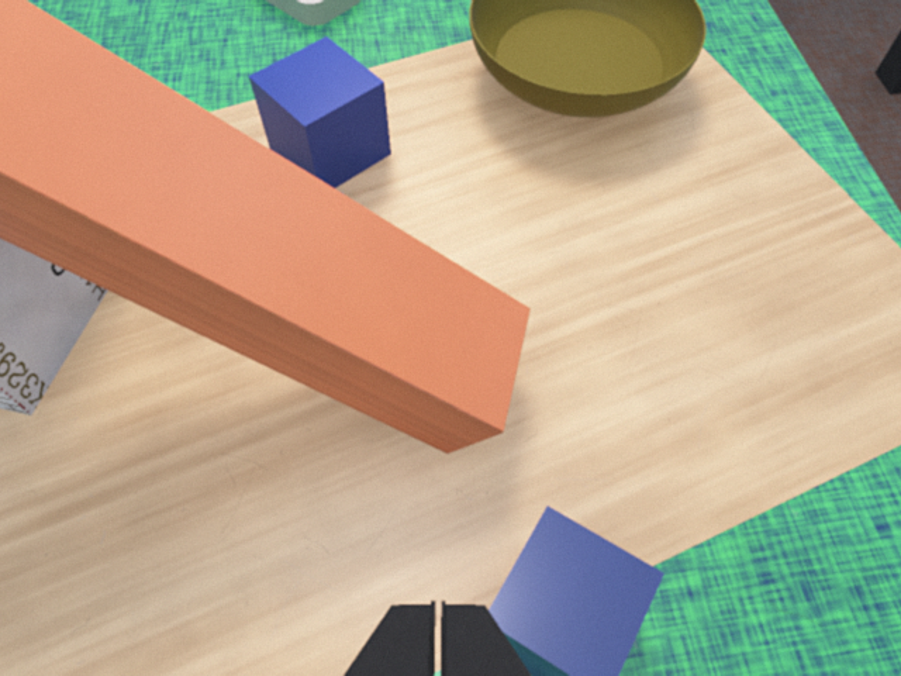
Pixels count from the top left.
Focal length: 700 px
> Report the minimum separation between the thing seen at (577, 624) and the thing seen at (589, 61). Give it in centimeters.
20.8
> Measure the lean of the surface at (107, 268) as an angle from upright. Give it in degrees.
0
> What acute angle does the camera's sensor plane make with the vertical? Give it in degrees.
58
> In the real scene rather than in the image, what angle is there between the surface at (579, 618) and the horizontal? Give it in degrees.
0
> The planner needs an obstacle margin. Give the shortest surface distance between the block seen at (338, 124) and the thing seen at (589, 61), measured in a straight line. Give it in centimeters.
6.0
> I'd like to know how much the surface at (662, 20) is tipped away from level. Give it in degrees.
52
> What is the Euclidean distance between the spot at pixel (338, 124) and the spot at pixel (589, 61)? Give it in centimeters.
15.7
